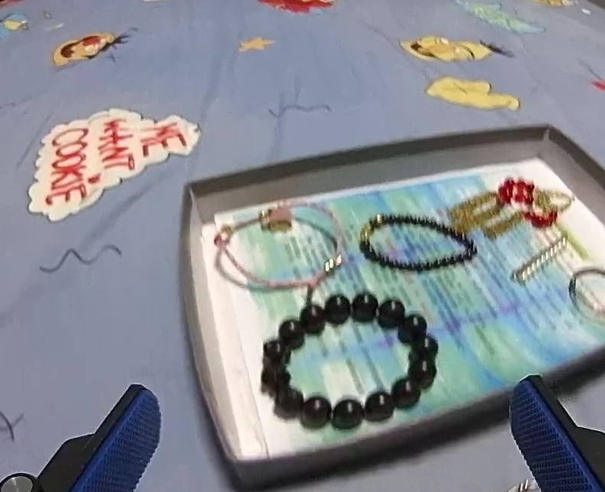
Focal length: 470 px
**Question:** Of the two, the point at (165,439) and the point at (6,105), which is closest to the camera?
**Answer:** point at (165,439)

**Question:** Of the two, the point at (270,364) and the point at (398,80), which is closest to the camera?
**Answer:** point at (270,364)

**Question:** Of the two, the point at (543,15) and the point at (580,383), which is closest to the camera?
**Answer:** point at (580,383)

